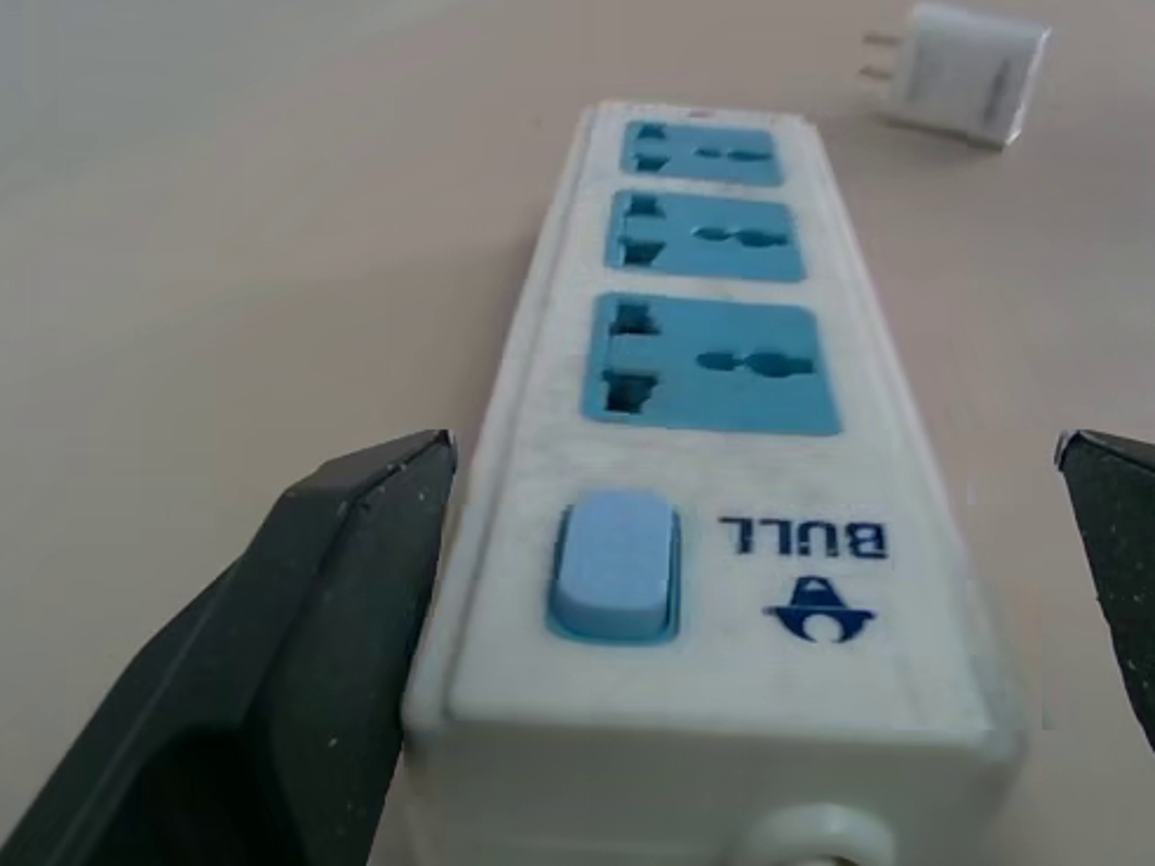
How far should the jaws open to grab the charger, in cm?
around 4.8 cm

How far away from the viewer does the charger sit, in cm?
around 29.5 cm

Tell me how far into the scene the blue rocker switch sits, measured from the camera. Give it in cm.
around 8.8 cm

